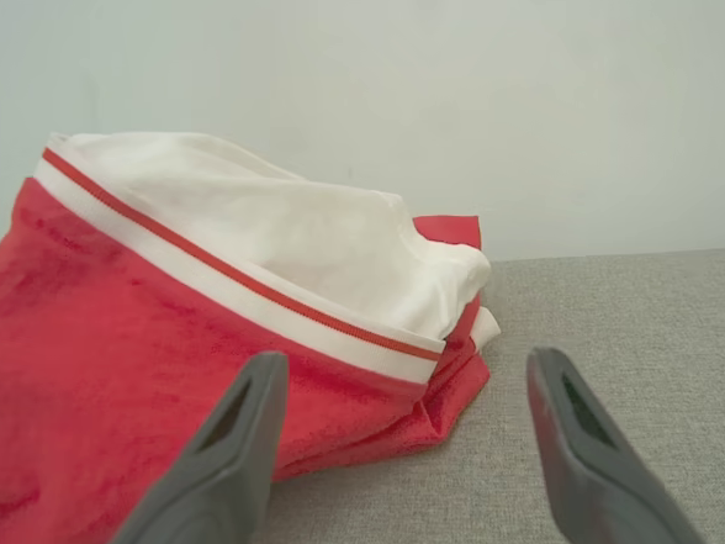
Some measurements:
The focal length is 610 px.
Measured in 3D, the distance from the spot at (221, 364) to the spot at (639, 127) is 452 millimeters.
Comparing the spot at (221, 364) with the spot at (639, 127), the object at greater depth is the spot at (639, 127).
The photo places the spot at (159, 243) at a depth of 202 millimeters.
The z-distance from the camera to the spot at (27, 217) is 204 millimeters.
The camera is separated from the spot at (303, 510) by 230 millimeters.
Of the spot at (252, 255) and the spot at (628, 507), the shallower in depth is the spot at (628, 507).
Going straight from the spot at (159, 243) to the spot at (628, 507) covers 168 millimeters.
